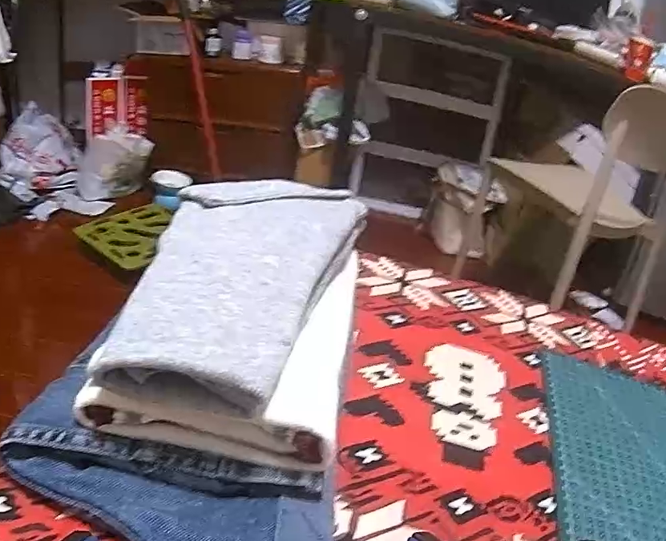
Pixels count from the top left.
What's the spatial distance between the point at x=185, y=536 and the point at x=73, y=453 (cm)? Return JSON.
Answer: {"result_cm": 8.4}
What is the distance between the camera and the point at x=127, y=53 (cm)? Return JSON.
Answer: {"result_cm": 204.9}
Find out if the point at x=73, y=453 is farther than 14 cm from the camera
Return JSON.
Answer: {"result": true}
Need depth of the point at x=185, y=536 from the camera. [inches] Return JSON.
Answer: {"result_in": 10.4}
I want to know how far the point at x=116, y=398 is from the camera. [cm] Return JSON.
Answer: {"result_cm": 29.3}
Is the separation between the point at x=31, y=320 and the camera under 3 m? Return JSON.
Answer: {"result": true}
